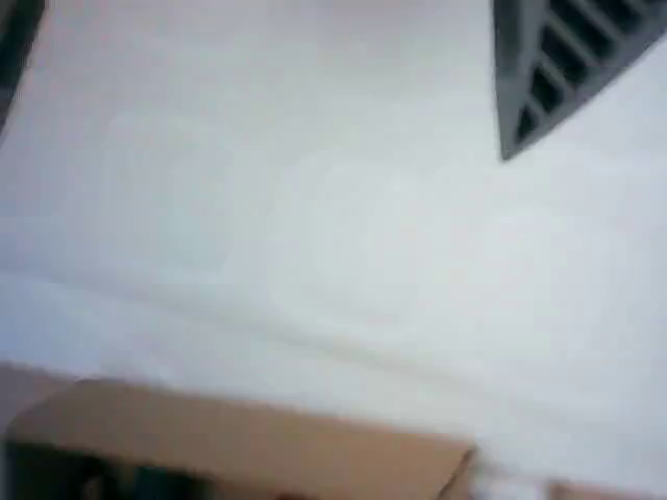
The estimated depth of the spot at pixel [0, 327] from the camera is 235 mm.
